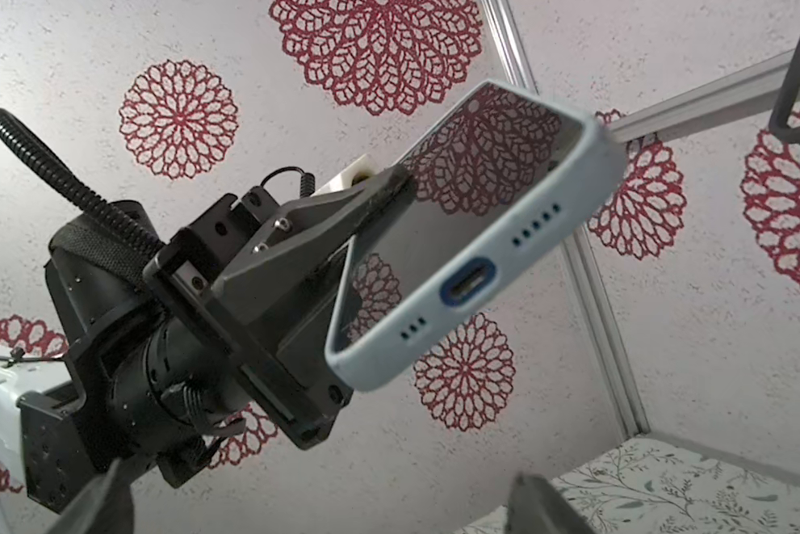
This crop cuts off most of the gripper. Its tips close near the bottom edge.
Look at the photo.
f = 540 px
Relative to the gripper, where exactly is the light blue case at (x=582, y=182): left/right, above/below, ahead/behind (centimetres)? Right: 5 centimetres; up: 4 centimetres; forward: 3 centimetres
